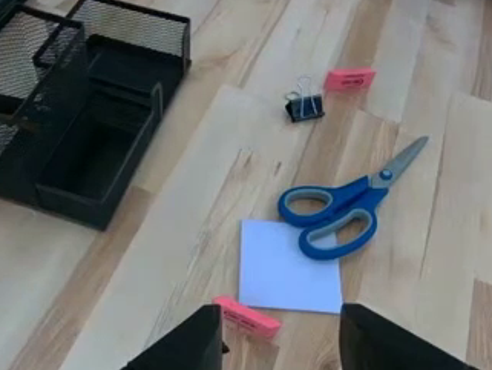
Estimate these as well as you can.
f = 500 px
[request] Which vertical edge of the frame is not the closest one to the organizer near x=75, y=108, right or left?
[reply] Right
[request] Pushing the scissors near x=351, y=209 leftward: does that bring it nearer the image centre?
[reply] Yes
